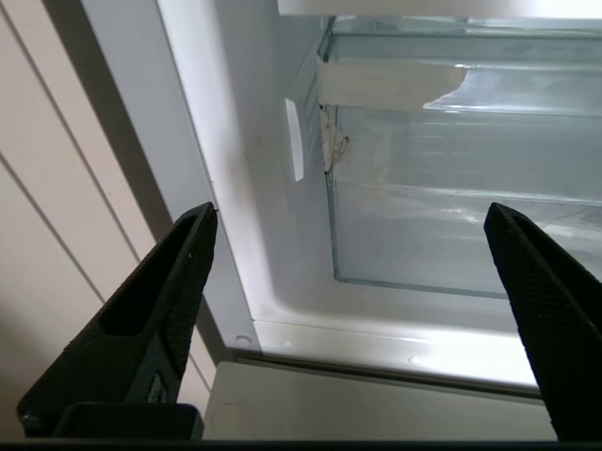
Query: How far off is the point at (75, 242) from whoever took this picture? [centimeters] No need to be exact.
Result: 27 centimetres.
Query: how far away is the point at (253, 201) from the camera in this shot
[centimeters] No need to be exact.
Result: Looks like 20 centimetres.
Query: For this image, determine the depth of the point at (347, 368). [centimeters] No need to be exact.
Result: Somewhere near 27 centimetres.
Query: The point at (342, 370) — depth? [centimeters] No need to be exact.
Result: Roughly 27 centimetres.
Query: In this picture, how far from the camera is the point at (335, 347)? [centimeters] No need to be exact.
Result: Close to 26 centimetres.
Query: What is the Euclidean distance between the point at (253, 201) and the point at (342, 370)? [centimeters] No need to be exact.
Result: Roughly 14 centimetres in a straight line.
